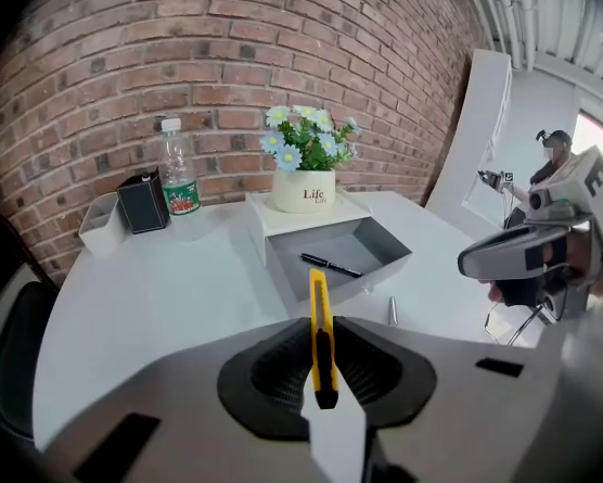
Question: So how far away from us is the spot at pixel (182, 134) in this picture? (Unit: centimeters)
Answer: 31.1 centimetres

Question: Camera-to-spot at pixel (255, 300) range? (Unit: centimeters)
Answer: 23.4 centimetres

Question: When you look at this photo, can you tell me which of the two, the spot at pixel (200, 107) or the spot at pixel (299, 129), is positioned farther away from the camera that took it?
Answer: the spot at pixel (200, 107)

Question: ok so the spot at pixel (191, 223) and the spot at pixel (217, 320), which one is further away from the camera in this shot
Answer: the spot at pixel (191, 223)

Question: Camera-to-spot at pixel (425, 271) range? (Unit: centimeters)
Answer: 30.7 centimetres

